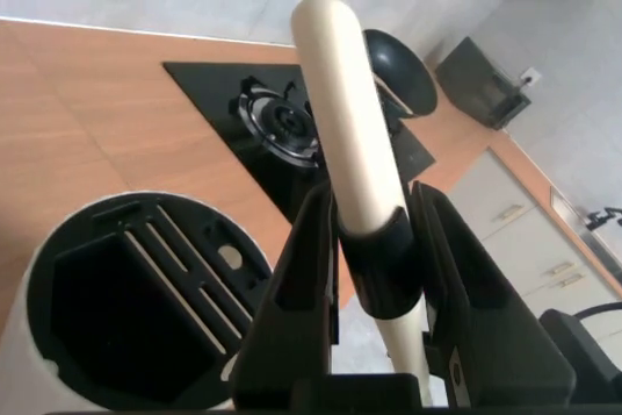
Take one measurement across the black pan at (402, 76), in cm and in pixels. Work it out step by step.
Real size: about 19.9 cm
Opposite edges: (391, 36), (414, 116)
Size in pixels = sqrt((414 - 391)^2 + (116 - 36)^2) = 83 px
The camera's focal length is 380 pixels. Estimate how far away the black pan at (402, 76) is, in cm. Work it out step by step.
Depth = focal length * real size / size in pixels = 380 * 19.9 / 83 = 91.1 cm
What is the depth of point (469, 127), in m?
1.395
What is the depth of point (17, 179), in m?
0.356
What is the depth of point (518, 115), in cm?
161.2
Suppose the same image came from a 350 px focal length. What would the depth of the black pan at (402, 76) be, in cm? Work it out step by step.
Depth = focal length * real size / size in pixels = 350 * 19.9 / 83 = 83.9 cm
